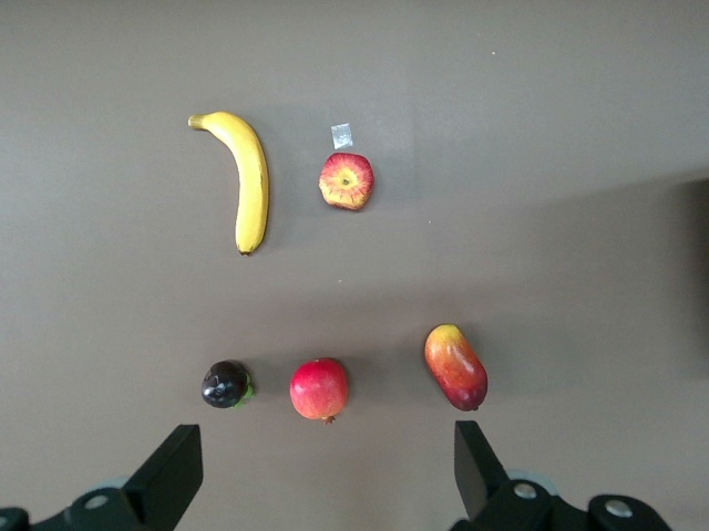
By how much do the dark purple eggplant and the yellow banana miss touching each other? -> 6.0in.
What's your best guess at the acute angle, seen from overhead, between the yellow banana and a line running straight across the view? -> 68°.
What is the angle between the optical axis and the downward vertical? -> 9°.
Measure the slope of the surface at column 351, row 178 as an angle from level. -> 4°.
